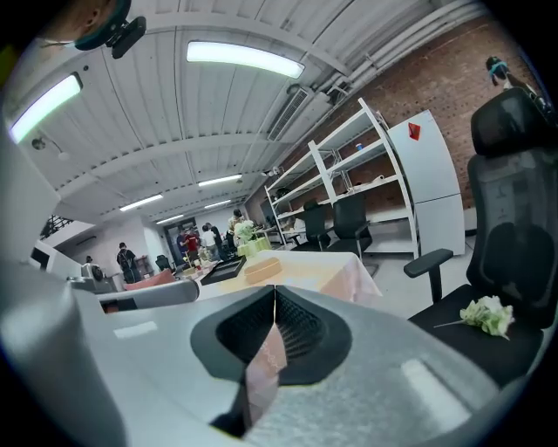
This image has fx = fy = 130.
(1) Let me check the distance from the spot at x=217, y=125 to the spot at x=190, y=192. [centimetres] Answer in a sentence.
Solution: The segment joining the spot at x=217, y=125 and the spot at x=190, y=192 has a length of 285 cm.
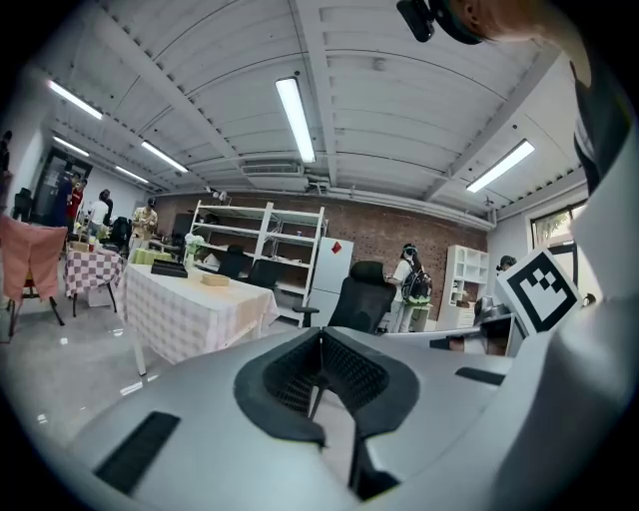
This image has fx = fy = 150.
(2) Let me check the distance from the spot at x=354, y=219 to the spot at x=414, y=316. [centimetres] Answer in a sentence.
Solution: The segment joining the spot at x=354, y=219 and the spot at x=414, y=316 has a length of 213 cm.
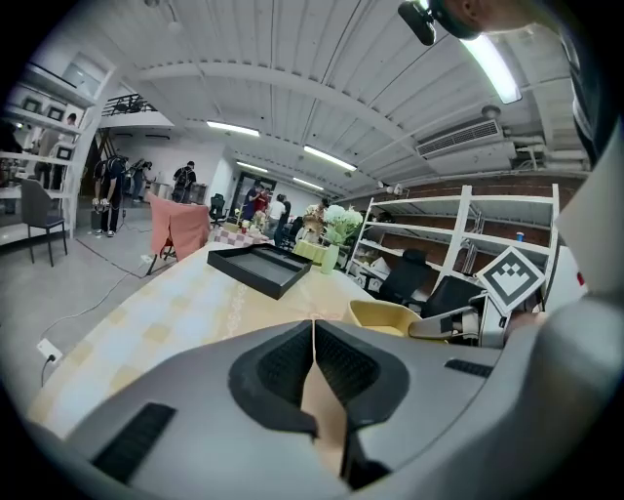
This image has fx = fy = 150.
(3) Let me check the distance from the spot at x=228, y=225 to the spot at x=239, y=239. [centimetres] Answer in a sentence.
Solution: The segment joining the spot at x=228, y=225 and the spot at x=239, y=239 has a length of 22 cm.
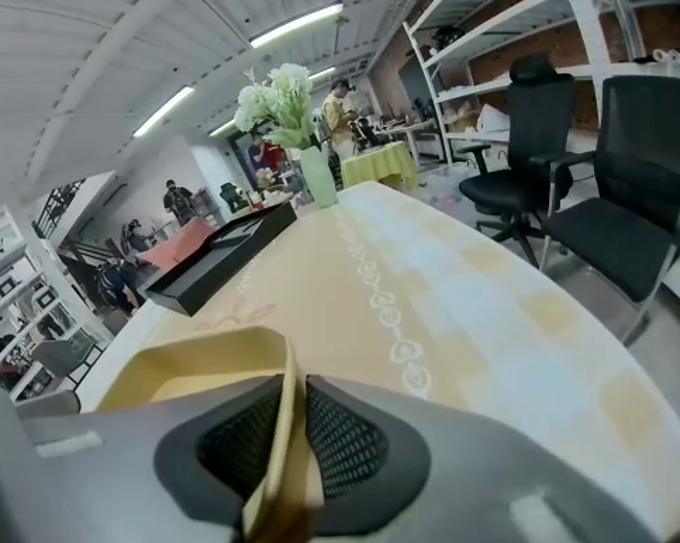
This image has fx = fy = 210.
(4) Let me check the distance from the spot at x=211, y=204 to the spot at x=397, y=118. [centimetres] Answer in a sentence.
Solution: The segment joining the spot at x=211, y=204 and the spot at x=397, y=118 has a length of 468 cm.
